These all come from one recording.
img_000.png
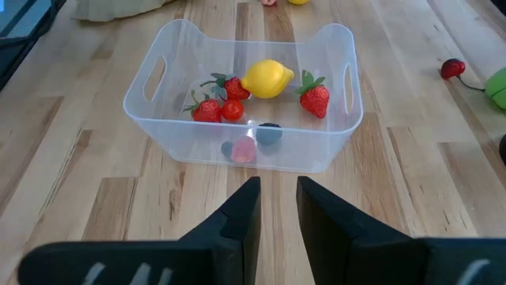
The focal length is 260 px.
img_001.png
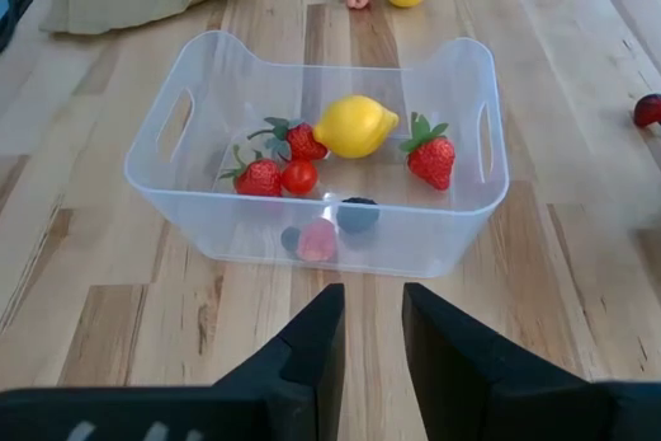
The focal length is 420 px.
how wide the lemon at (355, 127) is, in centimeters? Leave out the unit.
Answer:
4.5
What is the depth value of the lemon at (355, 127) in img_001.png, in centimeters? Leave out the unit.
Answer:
27.6
